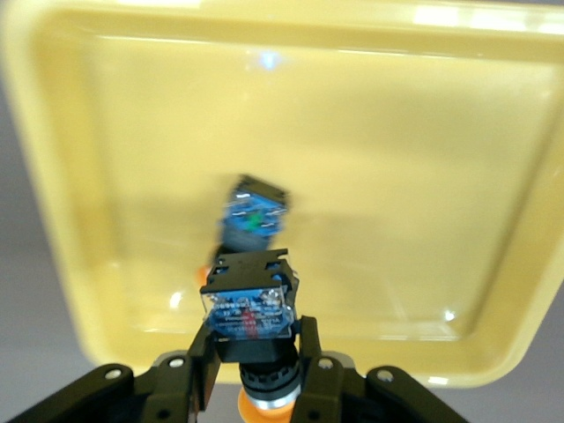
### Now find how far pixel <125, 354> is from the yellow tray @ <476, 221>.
In the real scene, the yellow tray @ <476, 221> and pixel <125, 354> are separated by 28.0 centimeters, point to point.

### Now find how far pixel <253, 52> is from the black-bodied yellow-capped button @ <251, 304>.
In the real scene, the black-bodied yellow-capped button @ <251, 304> and pixel <253, 52> are separated by 13.7 centimeters, point to point.

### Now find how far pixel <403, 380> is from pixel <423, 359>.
In the real scene, pixel <423, 359> and pixel <403, 380> are separated by 20.2 centimeters, point to point.

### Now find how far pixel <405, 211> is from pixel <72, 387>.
In the real scene, pixel <72, 387> and pixel <405, 211> are separated by 20.6 centimeters, point to point.

